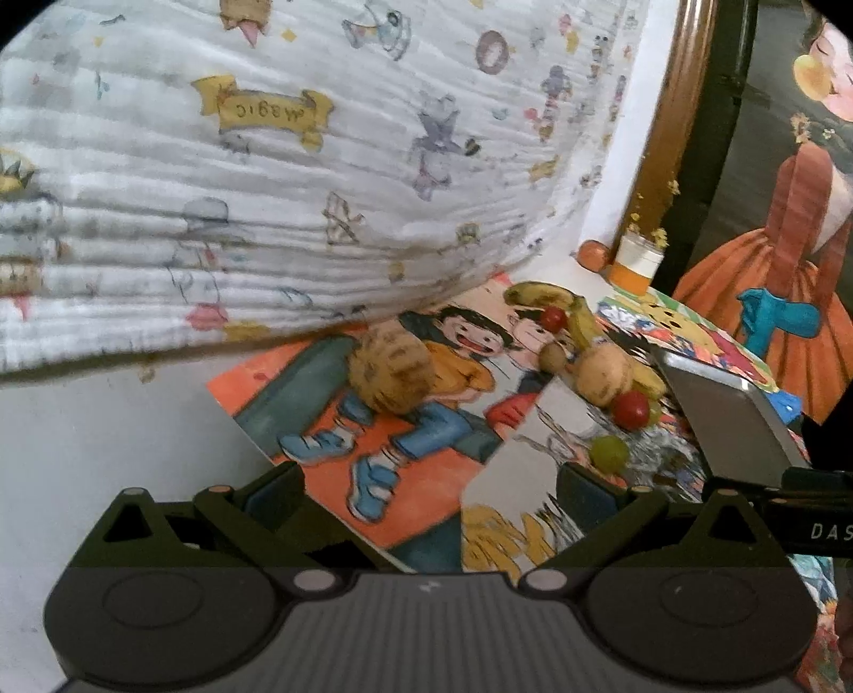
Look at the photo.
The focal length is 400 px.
width of the tan fruit at [392, 373] less than 0.87 in?
A) No
B) Yes
Answer:
A) No
For the tan fruit at [392, 373], the stationary target, which direction must the lone grape be moved horizontally in the image?
A) left
B) right
Answer:
A) left
